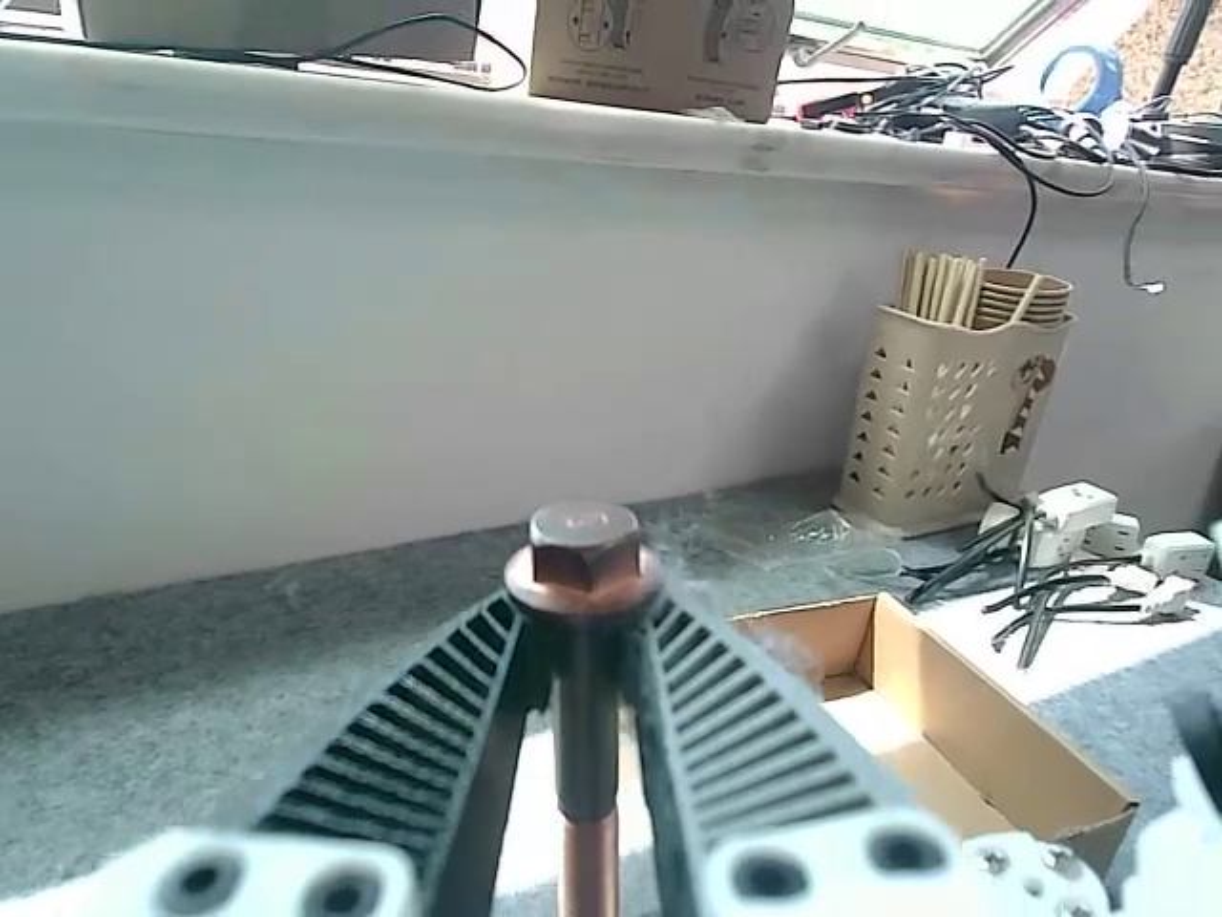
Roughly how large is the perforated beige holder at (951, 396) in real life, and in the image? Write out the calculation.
Real span ≈ 15.1 cm
Edge pixels: (928, 531), (971, 332)
Span in pixels = sqrt((971 - 928)^2 + (531 - 332)^2) = 204 px
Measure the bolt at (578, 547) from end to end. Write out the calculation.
Real span ≈ 1.6 cm
Edge pixels: (531, 547), (640, 547)
Span in pixels = 640 - 531 = 109 px
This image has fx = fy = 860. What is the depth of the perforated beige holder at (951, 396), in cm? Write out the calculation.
Depth = focal length * real span / span in pixels = 860 * 15.1 / 204 = 63.7 cm
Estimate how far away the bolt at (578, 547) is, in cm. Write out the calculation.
Depth = focal length * real span / span in pixels = 860 * 1.6 / 109 = 12.6 cm
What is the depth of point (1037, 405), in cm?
64.6
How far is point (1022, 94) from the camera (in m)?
0.78
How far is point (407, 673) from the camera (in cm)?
10.8
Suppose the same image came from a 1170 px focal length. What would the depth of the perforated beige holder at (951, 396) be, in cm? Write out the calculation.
Depth = focal length * real span / span in pixels = 1170 * 15.1 / 204 = 86.6 cm
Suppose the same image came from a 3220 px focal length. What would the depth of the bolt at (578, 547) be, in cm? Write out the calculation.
Depth = focal length * real span / span in pixels = 3220 * 1.6 / 109 = 47.3 cm
